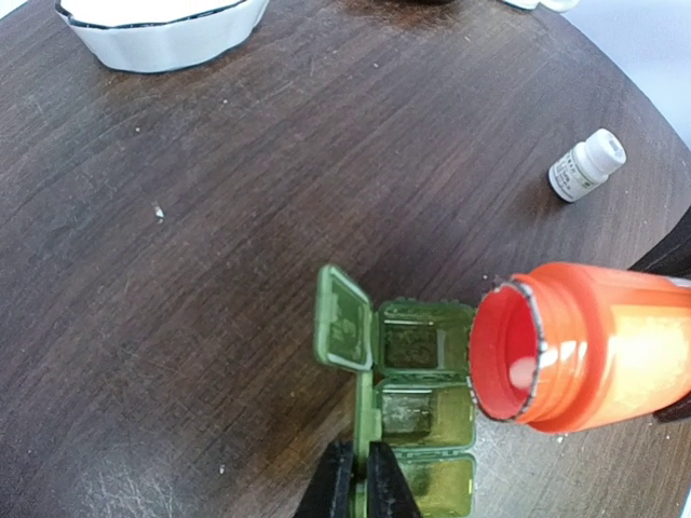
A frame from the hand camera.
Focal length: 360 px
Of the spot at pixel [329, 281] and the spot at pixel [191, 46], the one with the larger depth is the spot at pixel [191, 46].
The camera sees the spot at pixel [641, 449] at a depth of 17.1 cm.
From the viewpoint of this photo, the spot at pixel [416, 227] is 17.7 cm away.
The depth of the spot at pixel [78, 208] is 13.7 cm.
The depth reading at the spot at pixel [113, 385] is 12.0 cm.
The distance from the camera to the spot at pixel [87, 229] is 13.6 cm.
